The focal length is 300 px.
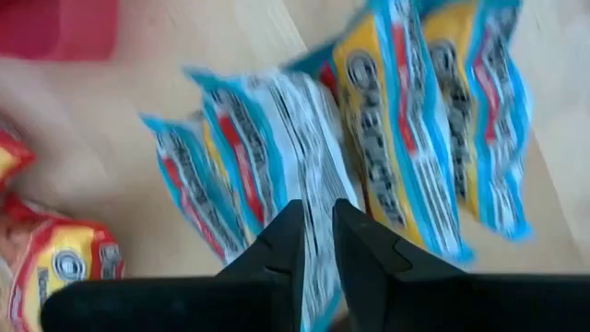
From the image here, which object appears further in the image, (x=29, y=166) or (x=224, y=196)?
(x=29, y=166)

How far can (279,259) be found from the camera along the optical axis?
6.5 cm

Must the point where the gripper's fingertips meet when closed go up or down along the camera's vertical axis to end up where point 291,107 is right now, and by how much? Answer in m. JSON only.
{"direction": "up", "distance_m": 0.047}

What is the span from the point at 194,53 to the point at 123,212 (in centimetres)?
14.4

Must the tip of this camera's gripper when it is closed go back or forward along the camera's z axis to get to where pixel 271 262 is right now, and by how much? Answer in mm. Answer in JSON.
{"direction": "back", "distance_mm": 45}

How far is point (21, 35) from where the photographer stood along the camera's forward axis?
0.217m

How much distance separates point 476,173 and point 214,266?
21.8 cm

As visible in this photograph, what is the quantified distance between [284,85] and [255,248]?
9.2 cm

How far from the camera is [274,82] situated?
0.141 metres

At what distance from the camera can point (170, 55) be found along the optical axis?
0.752 ft

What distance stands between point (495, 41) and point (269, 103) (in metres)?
0.116

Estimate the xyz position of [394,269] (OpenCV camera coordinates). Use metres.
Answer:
(0.021, 0.021, 0.062)

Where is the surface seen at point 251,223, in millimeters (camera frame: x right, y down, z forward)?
(-21, 28, 148)

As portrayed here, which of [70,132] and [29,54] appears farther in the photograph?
[70,132]

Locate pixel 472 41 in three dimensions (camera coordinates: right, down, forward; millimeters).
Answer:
(89, -62, 149)

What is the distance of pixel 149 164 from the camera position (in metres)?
0.246

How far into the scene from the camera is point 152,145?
0.243 meters

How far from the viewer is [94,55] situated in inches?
8.35

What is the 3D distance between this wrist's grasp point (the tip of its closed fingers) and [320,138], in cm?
4.9

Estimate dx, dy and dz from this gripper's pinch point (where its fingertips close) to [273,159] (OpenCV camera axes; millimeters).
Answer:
(-20, -22, 33)

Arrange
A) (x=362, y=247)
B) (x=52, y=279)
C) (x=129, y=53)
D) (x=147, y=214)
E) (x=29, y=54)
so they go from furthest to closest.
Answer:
1. (x=147, y=214)
2. (x=129, y=53)
3. (x=52, y=279)
4. (x=29, y=54)
5. (x=362, y=247)

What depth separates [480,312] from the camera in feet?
0.124

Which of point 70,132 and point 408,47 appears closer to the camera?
point 408,47

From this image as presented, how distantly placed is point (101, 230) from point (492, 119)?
24.8 cm

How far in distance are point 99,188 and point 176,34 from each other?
14.0 cm

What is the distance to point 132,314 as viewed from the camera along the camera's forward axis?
0.120ft

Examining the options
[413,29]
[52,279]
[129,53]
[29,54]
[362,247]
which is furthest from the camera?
[129,53]
